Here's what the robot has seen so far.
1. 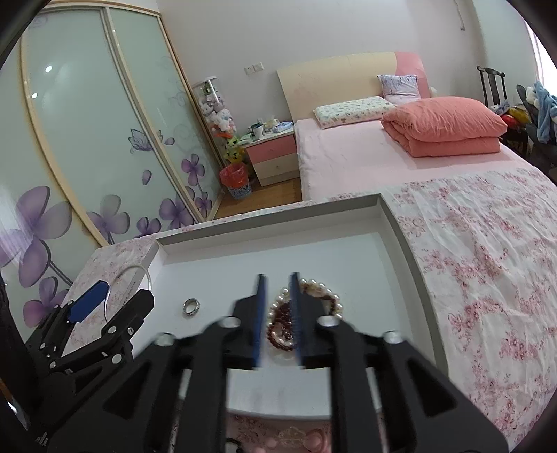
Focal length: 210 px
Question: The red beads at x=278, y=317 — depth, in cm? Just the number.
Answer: 17.5

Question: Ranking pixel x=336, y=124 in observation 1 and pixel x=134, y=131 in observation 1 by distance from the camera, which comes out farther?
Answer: pixel x=336, y=124 in observation 1

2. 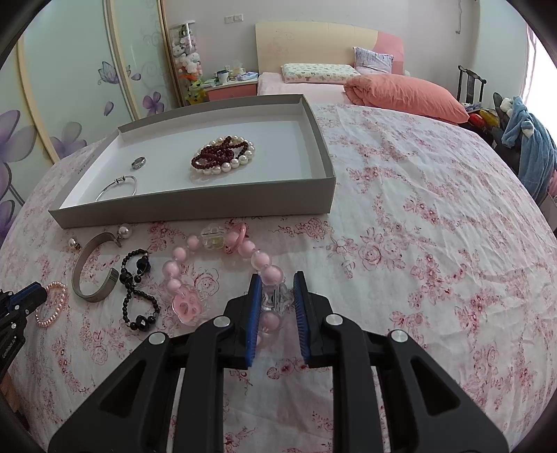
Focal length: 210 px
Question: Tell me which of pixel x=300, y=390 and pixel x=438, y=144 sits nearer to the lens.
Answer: pixel x=300, y=390

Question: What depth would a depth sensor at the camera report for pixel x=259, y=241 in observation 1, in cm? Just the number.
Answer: 27.2

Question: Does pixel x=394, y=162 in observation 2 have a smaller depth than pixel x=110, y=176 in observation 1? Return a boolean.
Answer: true

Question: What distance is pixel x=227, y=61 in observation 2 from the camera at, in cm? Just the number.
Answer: 162.7

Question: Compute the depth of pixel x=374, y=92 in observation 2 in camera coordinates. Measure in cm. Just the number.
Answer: 84.5

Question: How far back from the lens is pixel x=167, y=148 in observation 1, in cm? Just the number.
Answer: 142.0

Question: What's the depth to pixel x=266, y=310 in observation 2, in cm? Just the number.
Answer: 11.7

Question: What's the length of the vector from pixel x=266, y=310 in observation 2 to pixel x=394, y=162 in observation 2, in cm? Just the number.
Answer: 20.6

